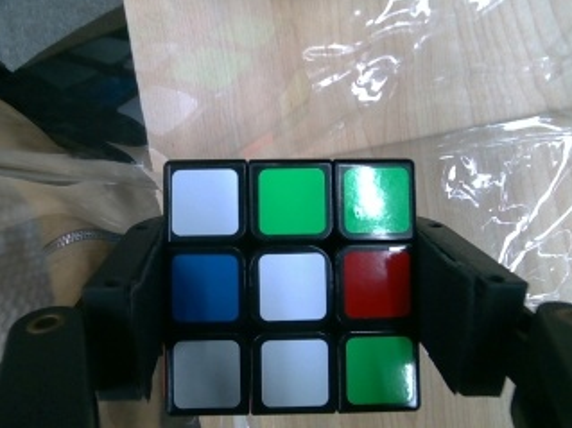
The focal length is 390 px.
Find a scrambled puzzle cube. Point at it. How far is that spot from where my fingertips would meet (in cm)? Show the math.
Where the fingertips would meet: at (281, 235), depth ≈ 11.2 cm
Scrambled puzzle cube: at (291, 285), depth ≈ 8.8 cm
Forward = object depth - fingertip depth = 8.8 - 11.2 = -2.4 cm
Right of the fingertips ≈ 0.0 cm
Down from the fingertips ≈ 1.0 cm
Distance = √(forward² + right² + down²) = √((-2.4)² + 0.0² + 1.0²) = 2.6 cm
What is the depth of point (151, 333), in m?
0.079
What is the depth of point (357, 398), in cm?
8.7
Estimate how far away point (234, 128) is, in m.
0.219
